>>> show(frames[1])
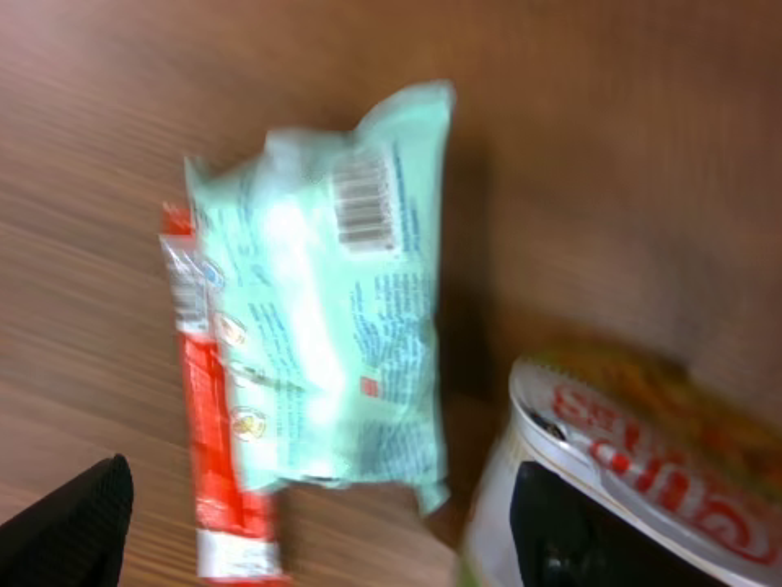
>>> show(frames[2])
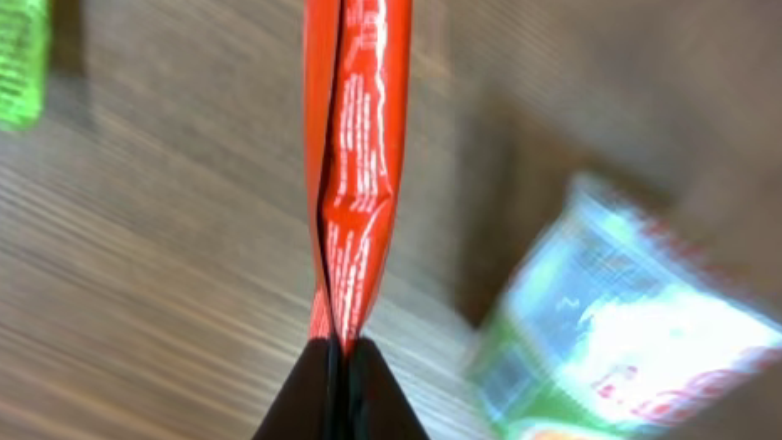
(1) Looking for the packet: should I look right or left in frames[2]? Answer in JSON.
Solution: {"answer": "right"}
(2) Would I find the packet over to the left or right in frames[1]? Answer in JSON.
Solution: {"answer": "left"}
